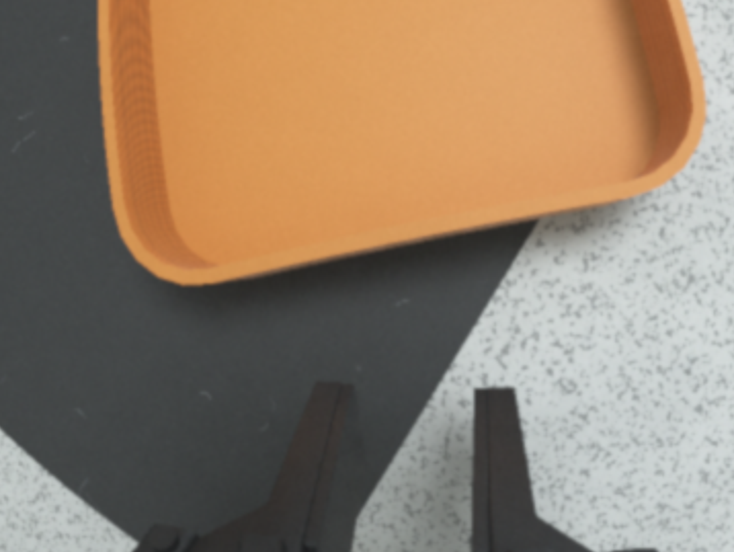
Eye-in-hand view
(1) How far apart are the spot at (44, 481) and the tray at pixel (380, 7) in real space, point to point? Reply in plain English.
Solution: The actual distance between the spot at (44, 481) and the tray at pixel (380, 7) is close to 0.162 m.
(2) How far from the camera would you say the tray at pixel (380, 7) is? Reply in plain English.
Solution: The distance from the camera to the tray at pixel (380, 7) comes out to 0.129 m.
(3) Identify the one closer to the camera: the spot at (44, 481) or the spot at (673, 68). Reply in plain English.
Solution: Of the spot at (44, 481) and the spot at (673, 68), the camera is closer to the spot at (673, 68).
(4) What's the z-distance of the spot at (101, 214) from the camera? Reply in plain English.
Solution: From where the picture was taken, the spot at (101, 214) is about 0.147 m away.
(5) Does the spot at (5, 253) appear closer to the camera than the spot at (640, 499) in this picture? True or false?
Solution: False
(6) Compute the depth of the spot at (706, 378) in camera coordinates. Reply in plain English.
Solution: The photo places the spot at (706, 378) at a depth of 0.122 m.
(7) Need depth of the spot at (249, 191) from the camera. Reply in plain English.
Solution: The distance from the camera to the spot at (249, 191) comes out to 0.136 m.
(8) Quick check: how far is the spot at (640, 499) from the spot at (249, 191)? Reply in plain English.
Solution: The Euclidean distance from the spot at (640, 499) to the spot at (249, 191) measures 0.120 m.
